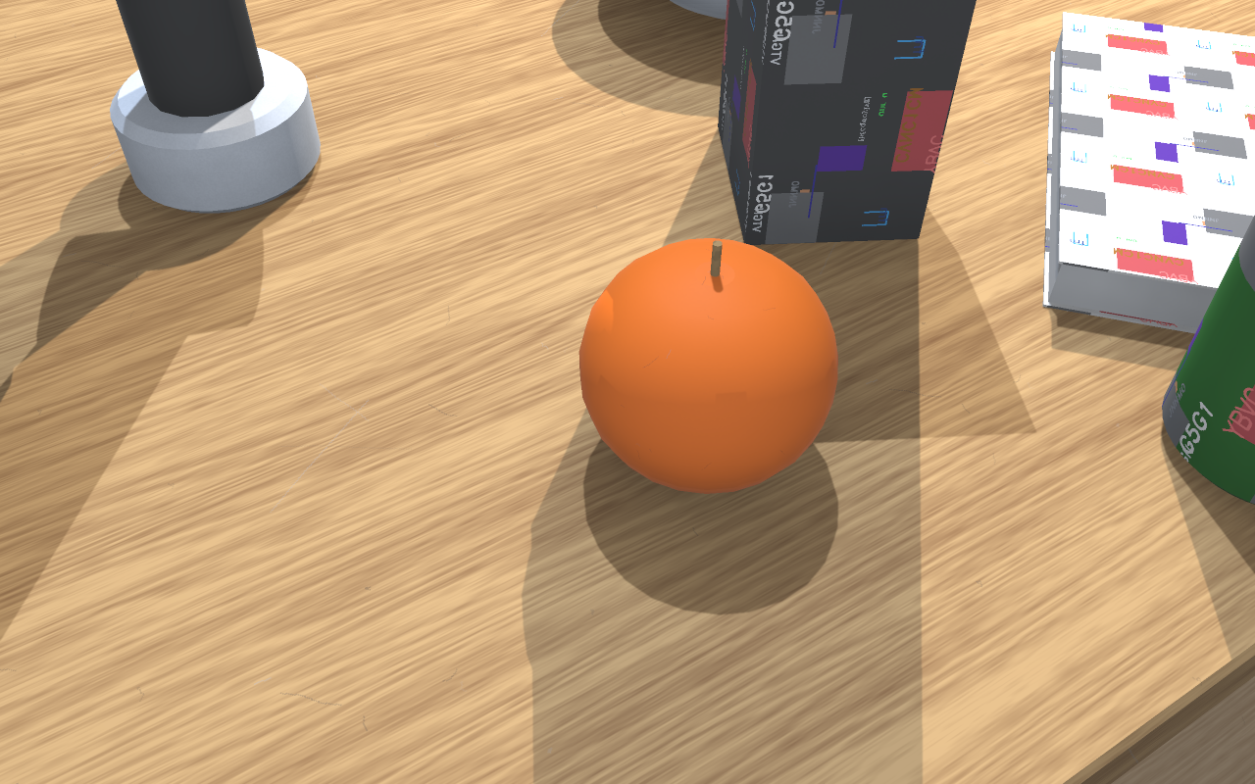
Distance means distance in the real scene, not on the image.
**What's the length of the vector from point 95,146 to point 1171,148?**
roughly 16.8 in

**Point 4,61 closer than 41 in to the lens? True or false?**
true

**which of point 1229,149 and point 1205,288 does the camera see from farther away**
point 1229,149

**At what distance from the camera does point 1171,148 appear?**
I'd say 16.8 in.

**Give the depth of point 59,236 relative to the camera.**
The depth is 16.4 in.

